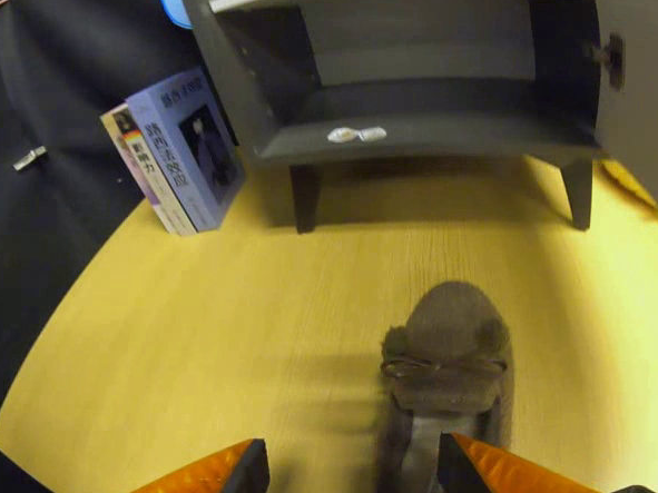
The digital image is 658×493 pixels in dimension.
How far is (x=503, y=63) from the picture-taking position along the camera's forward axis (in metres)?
0.478

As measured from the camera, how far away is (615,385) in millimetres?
208

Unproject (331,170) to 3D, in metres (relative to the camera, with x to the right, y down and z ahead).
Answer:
(0.002, -0.135, 0.556)

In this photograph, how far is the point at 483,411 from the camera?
20.1 centimetres

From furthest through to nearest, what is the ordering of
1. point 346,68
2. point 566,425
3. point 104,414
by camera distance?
point 346,68
point 104,414
point 566,425

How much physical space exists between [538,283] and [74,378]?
536mm

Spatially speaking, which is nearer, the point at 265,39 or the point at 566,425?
the point at 566,425

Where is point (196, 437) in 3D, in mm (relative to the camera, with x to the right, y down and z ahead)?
(-116, 181, 254)

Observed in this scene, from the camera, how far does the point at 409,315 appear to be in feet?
1.021

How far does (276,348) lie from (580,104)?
0.444 meters

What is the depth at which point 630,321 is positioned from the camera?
0.251 m

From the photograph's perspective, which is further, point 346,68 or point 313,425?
point 346,68

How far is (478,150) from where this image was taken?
1.019ft

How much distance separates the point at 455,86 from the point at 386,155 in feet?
0.834

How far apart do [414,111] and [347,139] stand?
0.352ft

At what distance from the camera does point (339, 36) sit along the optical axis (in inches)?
19.84

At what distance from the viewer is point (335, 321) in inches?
12.83

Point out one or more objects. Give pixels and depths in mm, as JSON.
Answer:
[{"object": "fuzzy brown suede-like shoe", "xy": [442, 413], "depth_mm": 208}, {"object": "grey shoe cabinet", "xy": [409, 57], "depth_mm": 514}, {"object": "pale wood-grain table", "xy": [209, 346], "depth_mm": 336}]
